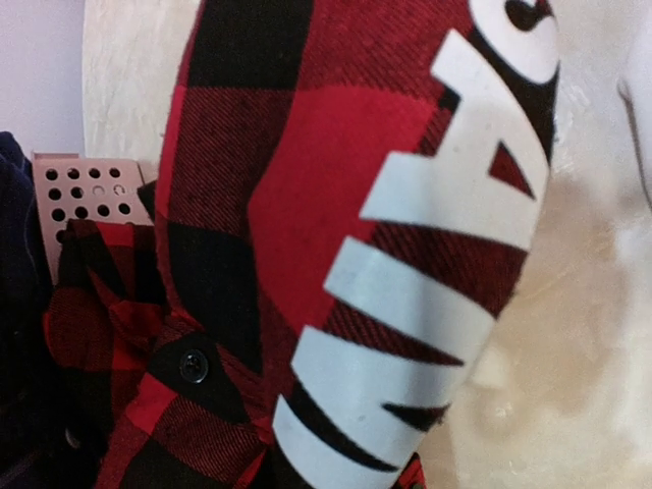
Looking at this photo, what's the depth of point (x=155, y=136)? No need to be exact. Somewhere near 21 centimeters.
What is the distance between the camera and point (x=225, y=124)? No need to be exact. 7 centimeters.
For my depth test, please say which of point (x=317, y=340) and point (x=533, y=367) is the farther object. The farther one is point (x=533, y=367).
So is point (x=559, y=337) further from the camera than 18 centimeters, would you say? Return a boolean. false
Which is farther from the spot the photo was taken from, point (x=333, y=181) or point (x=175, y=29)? Point (x=175, y=29), by depth.
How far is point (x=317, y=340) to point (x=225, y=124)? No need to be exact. Roughly 5 centimeters.
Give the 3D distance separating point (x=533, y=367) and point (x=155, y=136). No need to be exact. Just about 24 centimeters.
